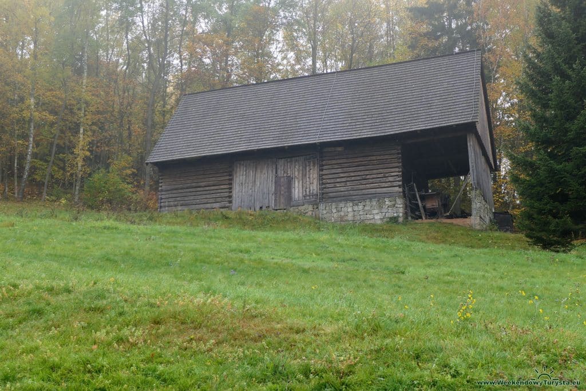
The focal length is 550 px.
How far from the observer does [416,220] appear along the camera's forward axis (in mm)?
25000

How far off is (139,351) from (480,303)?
6.17 meters

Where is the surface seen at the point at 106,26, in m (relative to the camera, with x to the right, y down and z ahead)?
(-14.65, -13.23, 43.34)

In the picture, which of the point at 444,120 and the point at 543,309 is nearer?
the point at 543,309

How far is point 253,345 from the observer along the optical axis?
7.20 metres

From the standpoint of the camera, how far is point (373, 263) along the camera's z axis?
14977mm

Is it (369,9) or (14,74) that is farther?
(369,9)

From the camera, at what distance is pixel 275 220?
78.5 feet

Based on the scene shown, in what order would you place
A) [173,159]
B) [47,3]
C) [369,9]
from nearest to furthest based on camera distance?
[173,159], [47,3], [369,9]

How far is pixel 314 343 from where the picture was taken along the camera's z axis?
7.17 meters

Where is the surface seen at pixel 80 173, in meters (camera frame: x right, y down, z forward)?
(-13.81, -1.45, 36.00)

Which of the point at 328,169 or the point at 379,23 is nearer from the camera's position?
the point at 328,169

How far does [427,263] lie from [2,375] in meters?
11.6

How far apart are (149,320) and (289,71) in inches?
1538

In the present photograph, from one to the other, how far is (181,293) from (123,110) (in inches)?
1383

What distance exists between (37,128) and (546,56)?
30466mm

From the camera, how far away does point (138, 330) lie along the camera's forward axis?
293 inches

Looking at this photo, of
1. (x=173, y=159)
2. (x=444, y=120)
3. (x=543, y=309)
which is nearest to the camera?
(x=543, y=309)

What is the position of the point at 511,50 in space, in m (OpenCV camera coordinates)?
(14.83, -9.81, 37.47)

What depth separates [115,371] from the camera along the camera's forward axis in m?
6.40

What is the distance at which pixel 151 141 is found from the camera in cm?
4272

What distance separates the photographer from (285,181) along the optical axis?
88.5ft

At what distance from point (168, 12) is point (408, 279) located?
35353 millimetres
